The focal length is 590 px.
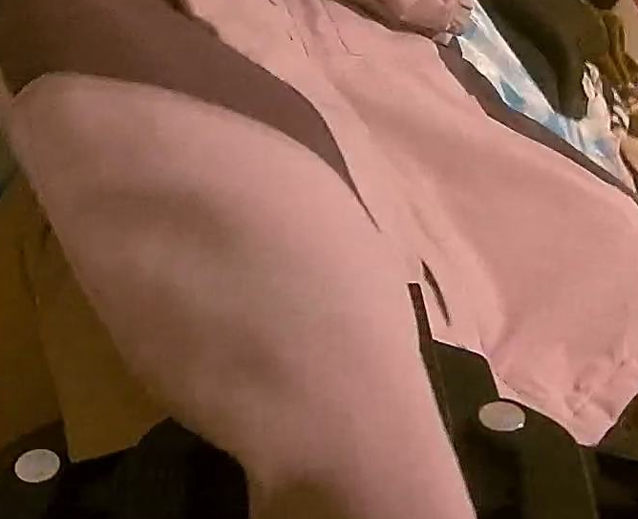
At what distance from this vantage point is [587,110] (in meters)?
1.27

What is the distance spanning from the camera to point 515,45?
0.99m

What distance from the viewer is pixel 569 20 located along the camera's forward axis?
1.03m

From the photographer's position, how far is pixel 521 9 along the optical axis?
38.56 inches

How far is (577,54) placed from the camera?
1.02m

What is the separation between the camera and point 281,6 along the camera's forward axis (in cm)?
39.4
